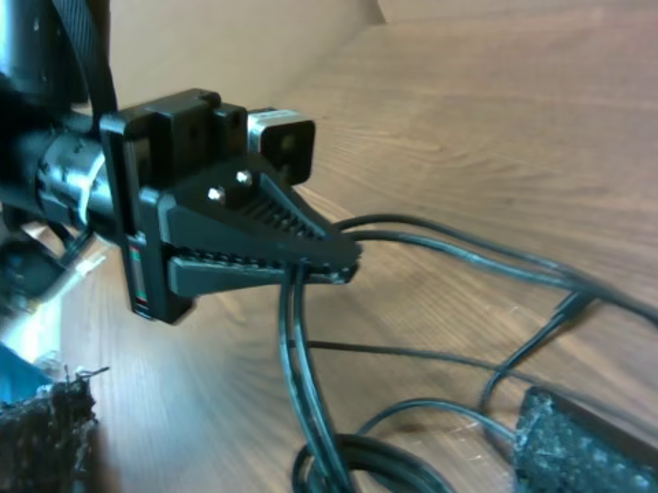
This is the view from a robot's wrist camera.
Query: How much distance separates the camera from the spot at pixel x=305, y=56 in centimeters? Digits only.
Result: 88.5
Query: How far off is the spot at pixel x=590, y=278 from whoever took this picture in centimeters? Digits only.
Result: 31.0
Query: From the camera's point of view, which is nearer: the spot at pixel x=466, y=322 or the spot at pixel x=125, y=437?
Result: spot at pixel x=466, y=322
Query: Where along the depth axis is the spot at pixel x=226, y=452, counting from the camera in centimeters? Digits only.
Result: 36.4
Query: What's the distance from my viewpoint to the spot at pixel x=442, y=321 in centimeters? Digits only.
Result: 34.7
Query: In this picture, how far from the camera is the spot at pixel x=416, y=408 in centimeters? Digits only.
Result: 30.9
